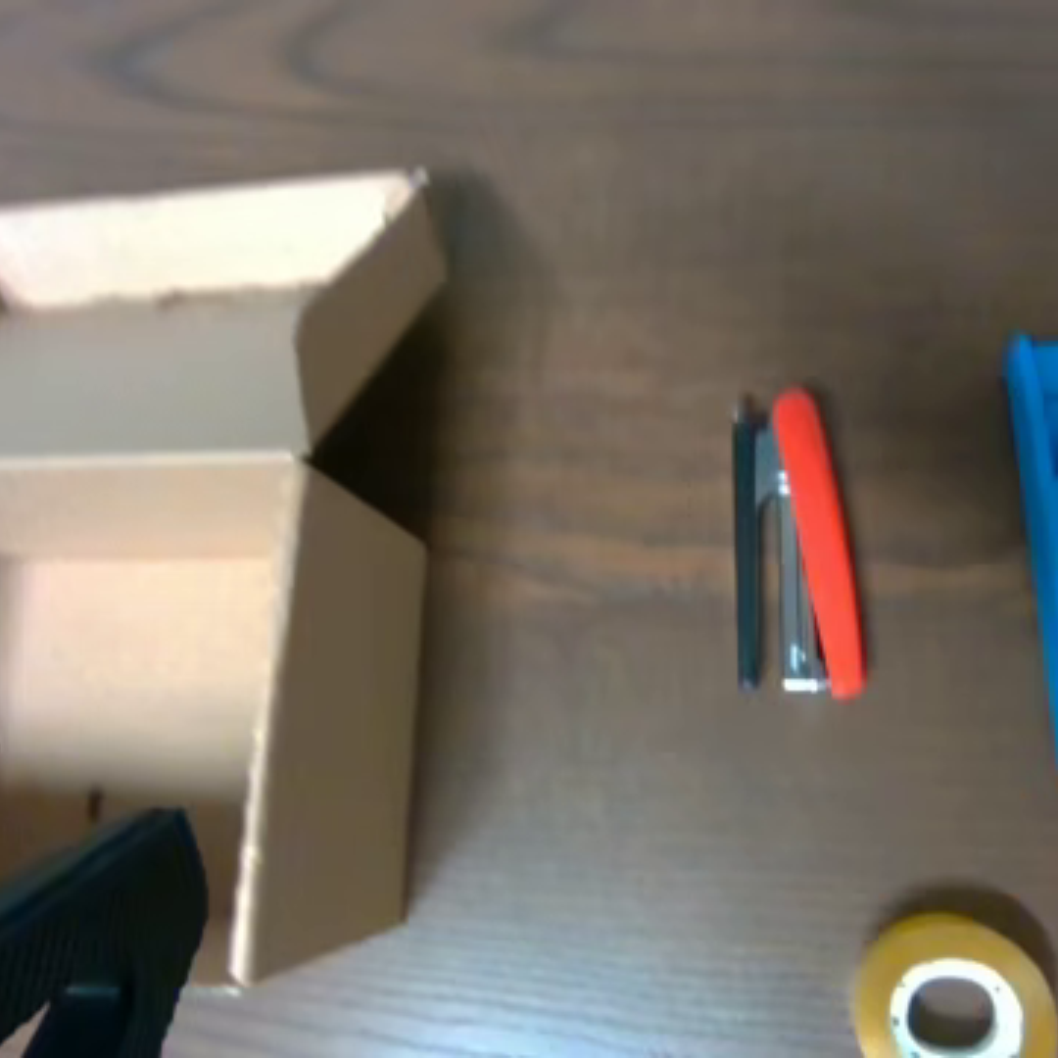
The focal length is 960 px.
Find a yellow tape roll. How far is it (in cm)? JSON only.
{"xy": [933, 950], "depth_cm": 28.3}
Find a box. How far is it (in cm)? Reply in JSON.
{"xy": [66, 612], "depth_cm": 36.9}
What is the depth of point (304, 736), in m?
0.259
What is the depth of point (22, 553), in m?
0.366
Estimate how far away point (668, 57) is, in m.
0.396
